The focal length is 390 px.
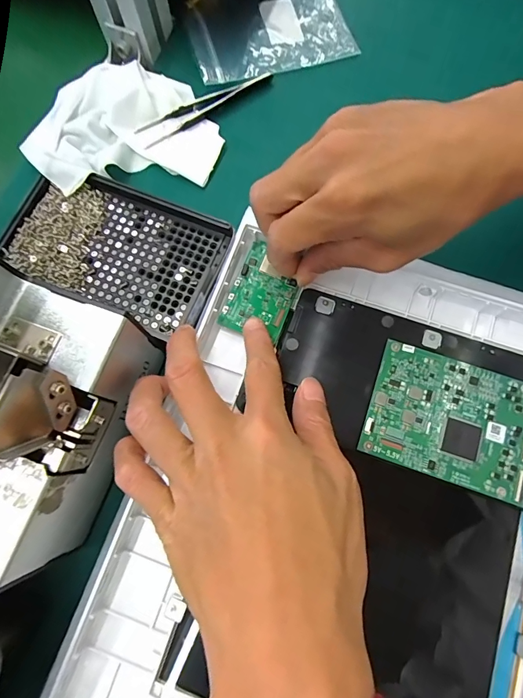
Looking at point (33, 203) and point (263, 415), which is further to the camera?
point (33, 203)

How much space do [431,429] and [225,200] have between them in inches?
8.29

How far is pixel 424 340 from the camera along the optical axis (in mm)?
246

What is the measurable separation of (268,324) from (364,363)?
2.51 inches

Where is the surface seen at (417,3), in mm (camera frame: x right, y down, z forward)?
(167, -368, 417)

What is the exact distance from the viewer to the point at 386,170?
0.564ft

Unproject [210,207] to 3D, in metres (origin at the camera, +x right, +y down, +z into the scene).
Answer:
(-0.038, -0.105, 0.292)

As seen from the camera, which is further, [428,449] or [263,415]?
[428,449]

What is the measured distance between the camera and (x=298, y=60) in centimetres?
32.0

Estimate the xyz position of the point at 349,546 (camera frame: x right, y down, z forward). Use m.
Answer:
(0.036, 0.080, 0.157)

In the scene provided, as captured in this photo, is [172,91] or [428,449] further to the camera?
[172,91]

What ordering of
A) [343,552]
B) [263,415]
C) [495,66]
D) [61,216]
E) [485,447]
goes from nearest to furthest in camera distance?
[343,552] < [263,415] < [485,447] < [61,216] < [495,66]

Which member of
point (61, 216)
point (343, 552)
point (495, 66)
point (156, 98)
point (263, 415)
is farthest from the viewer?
point (495, 66)

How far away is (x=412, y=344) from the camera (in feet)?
0.781

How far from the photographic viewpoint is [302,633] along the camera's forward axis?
0.130 meters

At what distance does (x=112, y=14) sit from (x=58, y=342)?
26.2 centimetres

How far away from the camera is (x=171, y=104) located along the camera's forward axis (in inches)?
11.74

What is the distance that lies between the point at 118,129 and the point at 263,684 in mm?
334

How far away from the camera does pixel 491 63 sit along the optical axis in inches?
18.01

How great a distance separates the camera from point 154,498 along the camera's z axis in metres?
0.178

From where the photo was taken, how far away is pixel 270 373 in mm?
202

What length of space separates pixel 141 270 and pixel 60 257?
0.175 feet

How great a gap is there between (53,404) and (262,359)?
3.97 inches
